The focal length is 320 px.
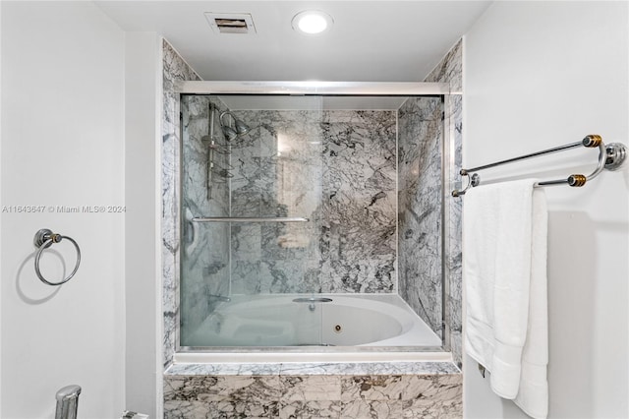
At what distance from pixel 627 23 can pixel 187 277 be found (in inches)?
75.5

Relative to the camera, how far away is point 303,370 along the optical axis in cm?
155

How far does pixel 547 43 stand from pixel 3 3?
1.64 metres

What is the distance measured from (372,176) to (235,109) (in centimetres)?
143

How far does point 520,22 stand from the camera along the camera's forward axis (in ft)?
3.67

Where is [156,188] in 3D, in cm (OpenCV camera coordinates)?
(-75, -10, 153)

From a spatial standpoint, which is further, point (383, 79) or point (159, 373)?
point (383, 79)

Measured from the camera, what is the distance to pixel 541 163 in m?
1.01

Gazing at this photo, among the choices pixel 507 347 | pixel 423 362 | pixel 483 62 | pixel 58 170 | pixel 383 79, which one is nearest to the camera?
pixel 507 347

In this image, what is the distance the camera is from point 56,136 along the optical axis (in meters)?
1.14

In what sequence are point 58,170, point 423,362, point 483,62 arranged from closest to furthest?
point 58,170 < point 483,62 < point 423,362

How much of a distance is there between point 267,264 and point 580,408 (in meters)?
1.37

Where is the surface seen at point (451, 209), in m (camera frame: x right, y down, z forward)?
(0.72, 0.00, 1.69)

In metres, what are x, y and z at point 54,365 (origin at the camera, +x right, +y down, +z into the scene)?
(-0.92, 0.55, 1.14)

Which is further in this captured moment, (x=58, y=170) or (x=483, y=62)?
(x=483, y=62)

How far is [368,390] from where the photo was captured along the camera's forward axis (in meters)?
1.51

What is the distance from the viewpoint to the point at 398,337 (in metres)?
1.83

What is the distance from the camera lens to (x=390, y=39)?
160cm

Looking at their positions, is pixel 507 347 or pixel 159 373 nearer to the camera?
pixel 507 347

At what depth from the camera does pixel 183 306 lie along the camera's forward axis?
5.74ft

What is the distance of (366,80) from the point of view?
215cm

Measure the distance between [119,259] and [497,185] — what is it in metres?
1.60

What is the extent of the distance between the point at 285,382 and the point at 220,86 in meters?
1.53
